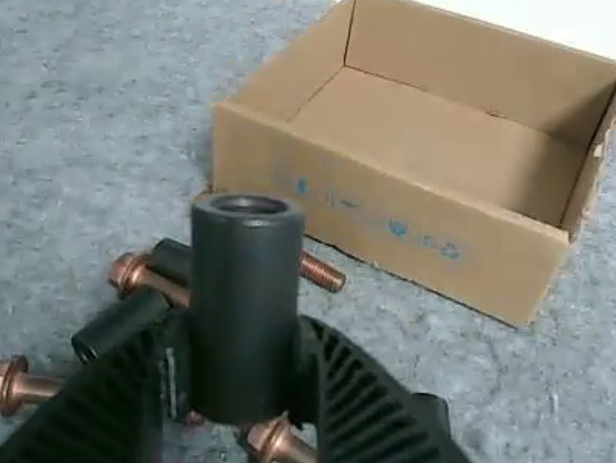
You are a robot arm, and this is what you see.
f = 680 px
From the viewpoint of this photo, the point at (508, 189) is 341 mm away.
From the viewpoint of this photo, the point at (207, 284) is 114 mm away.
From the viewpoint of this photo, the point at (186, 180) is 327 mm away.
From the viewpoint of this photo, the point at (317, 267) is 286 mm away.
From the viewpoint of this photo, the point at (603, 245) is 322 mm away.
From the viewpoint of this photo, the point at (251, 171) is 296 mm away.
